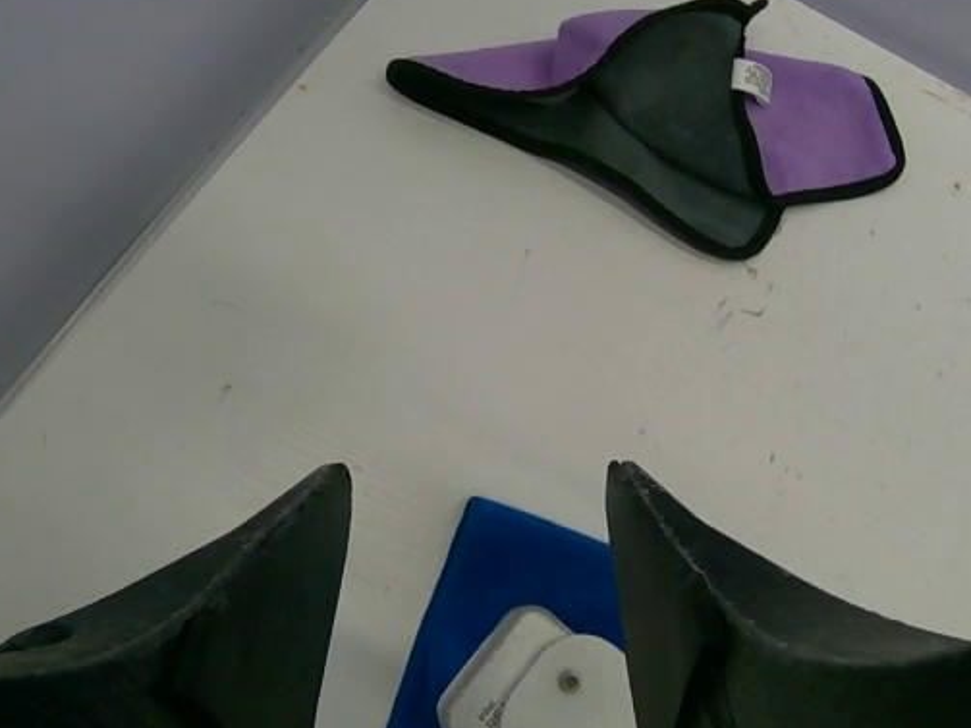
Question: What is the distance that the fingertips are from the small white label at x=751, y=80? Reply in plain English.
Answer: Distance from the fingertips to the small white label at x=751, y=80: 43.3 cm.

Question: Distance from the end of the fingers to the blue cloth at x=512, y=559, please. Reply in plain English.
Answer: Straight-line range from the fingertips to the blue cloth: 24.3 cm.

